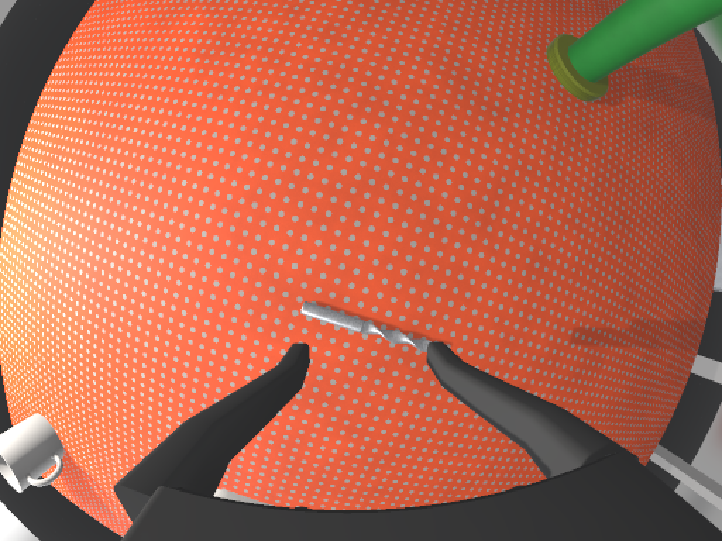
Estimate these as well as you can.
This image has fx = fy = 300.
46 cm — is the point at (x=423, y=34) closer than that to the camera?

yes

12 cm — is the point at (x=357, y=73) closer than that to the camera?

no

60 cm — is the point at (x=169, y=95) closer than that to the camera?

yes

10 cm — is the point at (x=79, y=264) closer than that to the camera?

no

